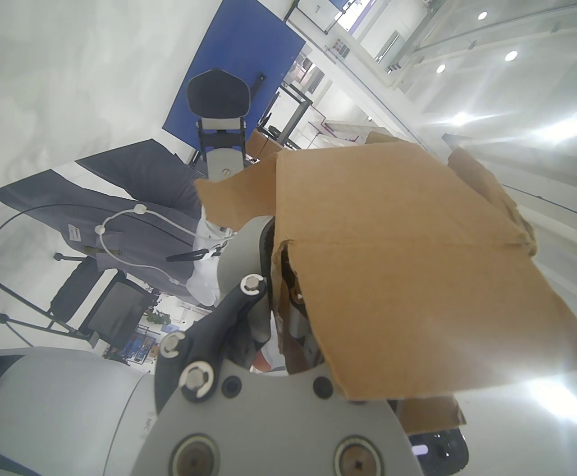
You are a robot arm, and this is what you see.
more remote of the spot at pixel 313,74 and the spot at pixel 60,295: The spot at pixel 313,74.
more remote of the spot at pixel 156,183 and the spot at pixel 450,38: The spot at pixel 450,38.
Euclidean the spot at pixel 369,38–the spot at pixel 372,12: 2.0ft.
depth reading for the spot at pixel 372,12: 14.9ft.
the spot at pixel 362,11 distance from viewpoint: 15.1ft.
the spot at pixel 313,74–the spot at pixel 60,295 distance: 23.2ft.
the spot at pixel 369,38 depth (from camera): 16.8ft.
